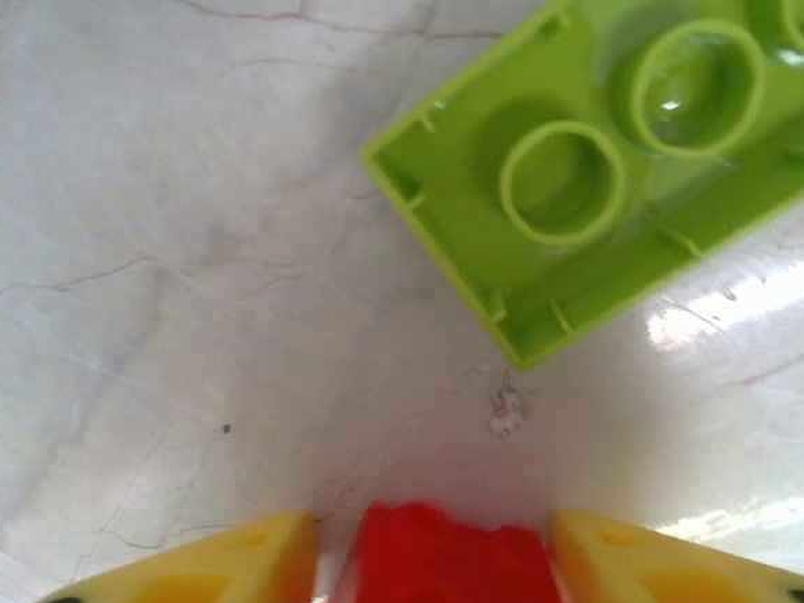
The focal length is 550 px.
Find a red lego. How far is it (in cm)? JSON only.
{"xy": [454, 594], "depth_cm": 7.6}
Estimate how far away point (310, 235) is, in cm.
7.4
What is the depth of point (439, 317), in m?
0.078
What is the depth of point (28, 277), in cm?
7.8
